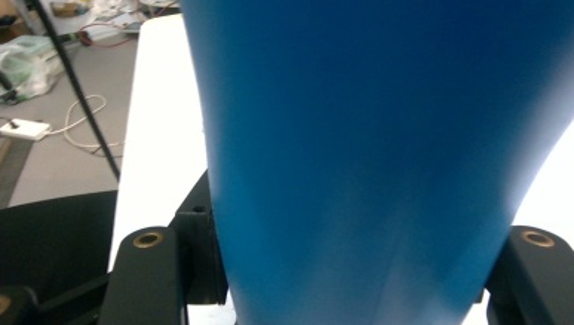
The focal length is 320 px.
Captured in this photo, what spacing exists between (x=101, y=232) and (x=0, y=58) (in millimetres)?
2079

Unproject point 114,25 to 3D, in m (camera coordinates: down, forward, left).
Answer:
(-0.962, 2.275, 1.210)

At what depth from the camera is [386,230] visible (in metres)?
0.06

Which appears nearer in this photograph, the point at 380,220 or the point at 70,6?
the point at 380,220

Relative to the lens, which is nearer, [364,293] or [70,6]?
[364,293]

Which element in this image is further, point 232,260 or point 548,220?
point 548,220

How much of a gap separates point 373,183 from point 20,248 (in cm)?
43.2

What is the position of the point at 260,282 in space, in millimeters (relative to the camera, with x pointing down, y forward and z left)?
(26, 69, 6)

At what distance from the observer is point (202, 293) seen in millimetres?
81

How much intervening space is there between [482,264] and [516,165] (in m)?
0.03

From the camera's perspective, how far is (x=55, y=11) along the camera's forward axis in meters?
2.33

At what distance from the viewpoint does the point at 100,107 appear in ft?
5.53

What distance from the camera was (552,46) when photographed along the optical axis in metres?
0.04

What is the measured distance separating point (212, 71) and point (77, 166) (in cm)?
158.5

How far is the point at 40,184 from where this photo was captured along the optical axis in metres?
1.32

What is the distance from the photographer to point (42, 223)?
367 mm

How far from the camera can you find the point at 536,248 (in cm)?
6.8

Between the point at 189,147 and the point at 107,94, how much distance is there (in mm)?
1794

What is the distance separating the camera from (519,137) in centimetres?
4.8

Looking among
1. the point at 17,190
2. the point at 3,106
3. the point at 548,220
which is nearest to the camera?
the point at 548,220

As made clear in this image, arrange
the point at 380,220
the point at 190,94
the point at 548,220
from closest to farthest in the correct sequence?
1. the point at 380,220
2. the point at 548,220
3. the point at 190,94

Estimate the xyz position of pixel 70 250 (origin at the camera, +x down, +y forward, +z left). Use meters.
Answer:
(0.101, 0.372, 0.249)
